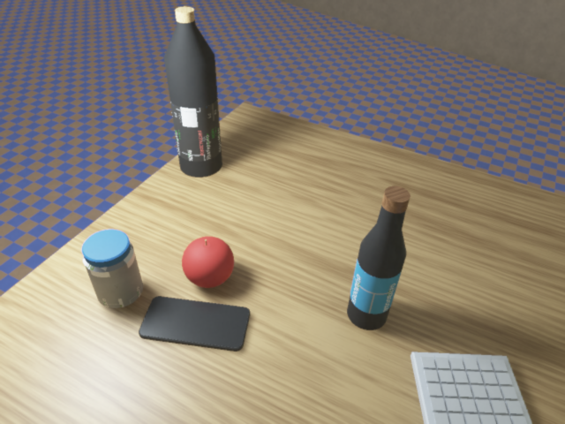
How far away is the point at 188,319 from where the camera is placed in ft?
2.156

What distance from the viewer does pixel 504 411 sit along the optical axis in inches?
22.08

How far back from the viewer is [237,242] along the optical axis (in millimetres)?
788

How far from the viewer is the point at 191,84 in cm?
78.8

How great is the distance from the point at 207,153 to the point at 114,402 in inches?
18.84

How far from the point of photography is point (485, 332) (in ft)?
2.184

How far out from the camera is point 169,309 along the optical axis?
0.669 m

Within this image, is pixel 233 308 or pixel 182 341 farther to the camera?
pixel 233 308

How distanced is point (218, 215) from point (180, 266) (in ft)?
0.445

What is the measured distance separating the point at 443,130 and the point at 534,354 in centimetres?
202.0

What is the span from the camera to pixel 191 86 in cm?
79.1

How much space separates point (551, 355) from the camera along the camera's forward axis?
640 mm

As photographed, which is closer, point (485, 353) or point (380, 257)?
point (380, 257)

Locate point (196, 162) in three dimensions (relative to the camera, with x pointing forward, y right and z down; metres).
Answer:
(0.897, -0.169, -0.096)

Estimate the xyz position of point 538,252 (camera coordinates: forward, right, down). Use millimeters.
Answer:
(792, 445, 70)

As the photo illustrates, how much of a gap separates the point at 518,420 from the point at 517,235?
368 millimetres
